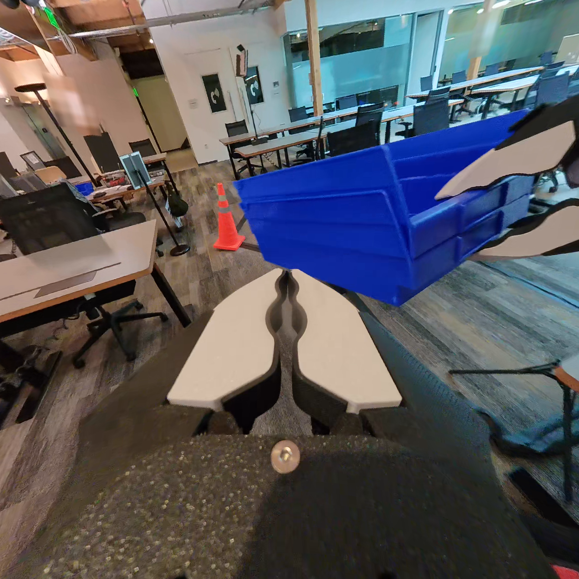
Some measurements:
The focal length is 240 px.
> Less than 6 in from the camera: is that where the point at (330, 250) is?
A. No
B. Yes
A
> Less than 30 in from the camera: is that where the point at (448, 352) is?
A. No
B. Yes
A
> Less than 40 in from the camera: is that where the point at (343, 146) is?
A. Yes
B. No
B
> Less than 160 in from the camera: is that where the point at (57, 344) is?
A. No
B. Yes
B
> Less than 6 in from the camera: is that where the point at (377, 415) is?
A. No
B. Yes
B
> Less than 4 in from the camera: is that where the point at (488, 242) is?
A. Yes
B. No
B
